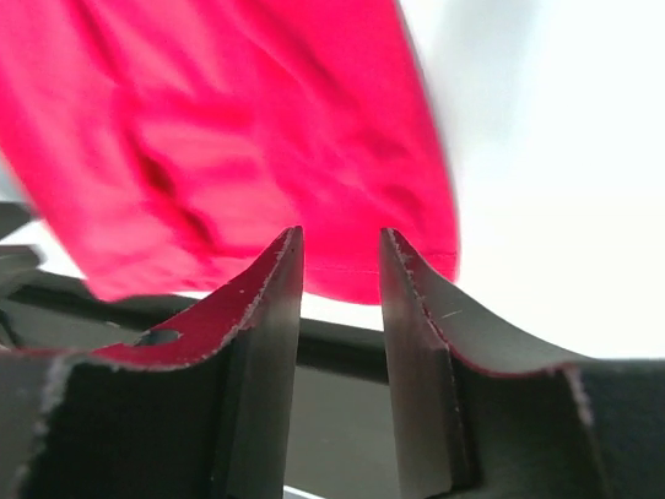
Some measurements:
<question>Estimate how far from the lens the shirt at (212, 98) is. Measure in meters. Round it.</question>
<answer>0.21 m</answer>
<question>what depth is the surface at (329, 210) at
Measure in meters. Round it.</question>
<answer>0.22 m</answer>
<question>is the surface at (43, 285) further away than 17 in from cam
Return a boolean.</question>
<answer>false</answer>
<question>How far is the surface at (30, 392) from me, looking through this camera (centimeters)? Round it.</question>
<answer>3 cm</answer>
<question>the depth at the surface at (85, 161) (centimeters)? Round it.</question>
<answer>26 cm</answer>
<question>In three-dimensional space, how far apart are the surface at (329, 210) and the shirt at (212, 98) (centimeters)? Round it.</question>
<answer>7 cm</answer>
